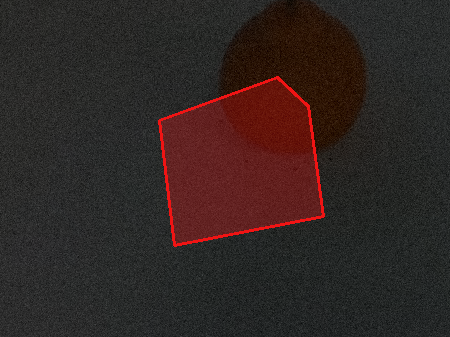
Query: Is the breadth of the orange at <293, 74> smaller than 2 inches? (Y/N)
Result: N
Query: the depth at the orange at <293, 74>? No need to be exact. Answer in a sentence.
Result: That's 17 inches.
